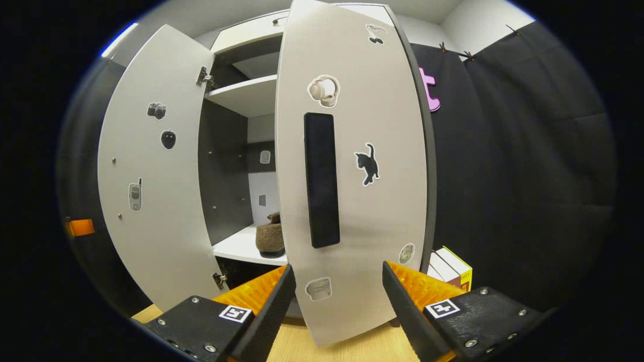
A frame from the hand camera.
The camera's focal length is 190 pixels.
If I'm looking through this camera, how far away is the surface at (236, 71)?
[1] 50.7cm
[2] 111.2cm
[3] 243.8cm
[1] 50.7cm
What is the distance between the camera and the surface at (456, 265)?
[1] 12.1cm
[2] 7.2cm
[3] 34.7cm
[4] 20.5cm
[3] 34.7cm
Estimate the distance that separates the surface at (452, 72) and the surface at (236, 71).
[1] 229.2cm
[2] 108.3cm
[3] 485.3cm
[2] 108.3cm
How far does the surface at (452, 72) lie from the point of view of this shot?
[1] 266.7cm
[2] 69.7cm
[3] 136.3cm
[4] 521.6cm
[2] 69.7cm
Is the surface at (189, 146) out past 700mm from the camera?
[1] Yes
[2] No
[2] No
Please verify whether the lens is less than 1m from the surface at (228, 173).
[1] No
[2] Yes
[2] Yes
